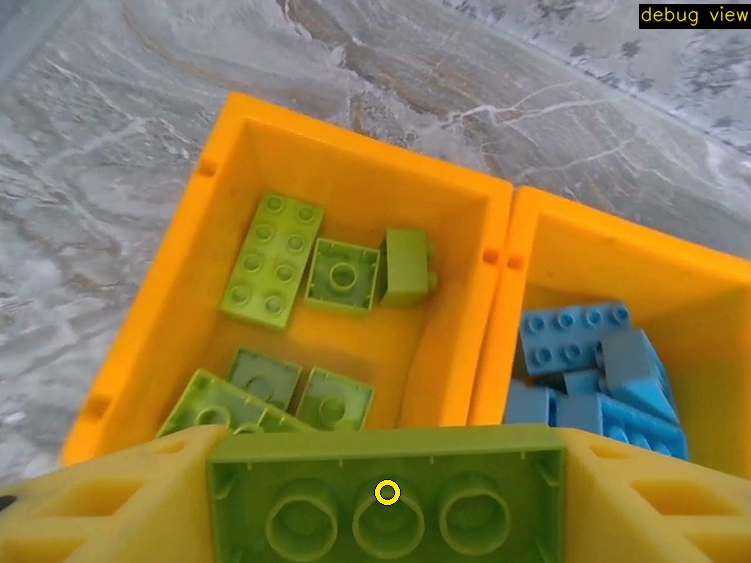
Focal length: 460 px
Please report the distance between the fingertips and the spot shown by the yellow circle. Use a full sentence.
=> The spot shown by the yellow circle lies roughly 0.015 m from the fingertips.
